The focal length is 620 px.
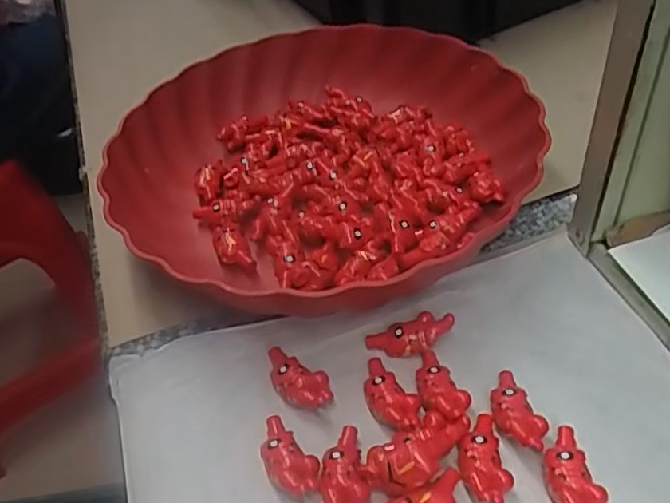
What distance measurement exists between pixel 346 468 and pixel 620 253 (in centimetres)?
17.1

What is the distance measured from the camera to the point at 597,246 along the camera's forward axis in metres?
0.32

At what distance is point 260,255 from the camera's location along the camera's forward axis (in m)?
0.35

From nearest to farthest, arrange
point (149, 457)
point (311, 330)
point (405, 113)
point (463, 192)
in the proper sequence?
1. point (149, 457)
2. point (311, 330)
3. point (463, 192)
4. point (405, 113)

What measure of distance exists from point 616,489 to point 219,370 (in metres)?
0.18

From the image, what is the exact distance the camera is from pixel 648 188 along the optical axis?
0.985ft

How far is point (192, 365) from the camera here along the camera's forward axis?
304 millimetres

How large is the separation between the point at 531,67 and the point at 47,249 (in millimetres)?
777

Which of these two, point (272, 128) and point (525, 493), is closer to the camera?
point (525, 493)

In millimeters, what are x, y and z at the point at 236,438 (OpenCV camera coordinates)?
(-44, 83, 275)

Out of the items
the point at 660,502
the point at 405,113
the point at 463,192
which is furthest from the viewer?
the point at 405,113

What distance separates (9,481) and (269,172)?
3.197 ft

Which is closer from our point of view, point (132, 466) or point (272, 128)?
point (132, 466)

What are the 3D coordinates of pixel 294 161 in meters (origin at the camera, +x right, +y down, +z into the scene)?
(-0.026, -0.057, 0.394)

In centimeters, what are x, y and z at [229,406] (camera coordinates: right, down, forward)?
(-4.9, 7.2, 28.8)

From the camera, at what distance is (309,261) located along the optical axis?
12.78 inches

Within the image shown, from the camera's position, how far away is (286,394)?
11.16 inches

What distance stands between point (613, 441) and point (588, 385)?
0.03m

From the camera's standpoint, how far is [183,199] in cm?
40.1

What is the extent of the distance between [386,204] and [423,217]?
21 millimetres

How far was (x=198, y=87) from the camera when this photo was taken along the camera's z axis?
1.390ft

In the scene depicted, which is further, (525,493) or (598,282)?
(598,282)

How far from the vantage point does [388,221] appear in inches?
13.12
